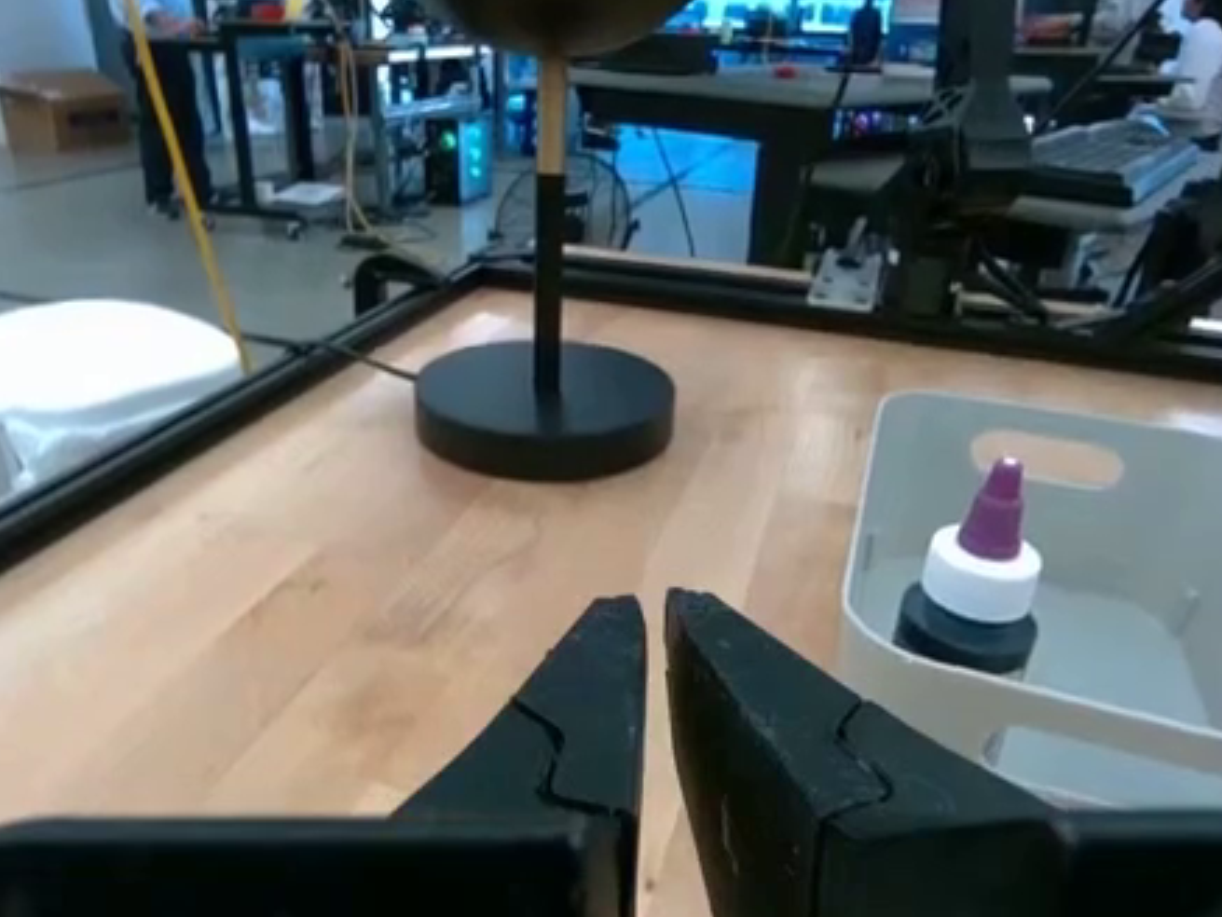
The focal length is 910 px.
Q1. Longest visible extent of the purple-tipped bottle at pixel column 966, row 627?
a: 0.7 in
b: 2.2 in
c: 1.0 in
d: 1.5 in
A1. b

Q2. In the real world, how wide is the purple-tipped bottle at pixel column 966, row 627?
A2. 1.1 in

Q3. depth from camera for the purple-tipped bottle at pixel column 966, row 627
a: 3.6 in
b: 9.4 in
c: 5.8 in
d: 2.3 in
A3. b

